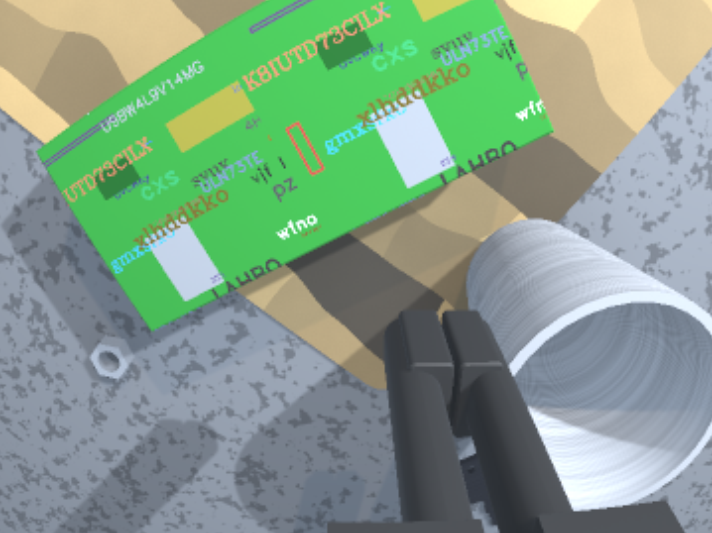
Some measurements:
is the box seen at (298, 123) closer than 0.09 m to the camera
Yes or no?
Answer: no
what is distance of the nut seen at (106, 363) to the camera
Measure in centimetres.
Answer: 24.6 cm
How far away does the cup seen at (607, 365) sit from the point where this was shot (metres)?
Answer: 0.201 m
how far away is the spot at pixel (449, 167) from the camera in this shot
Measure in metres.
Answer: 0.174 m
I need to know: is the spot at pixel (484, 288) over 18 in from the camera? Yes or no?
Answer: no
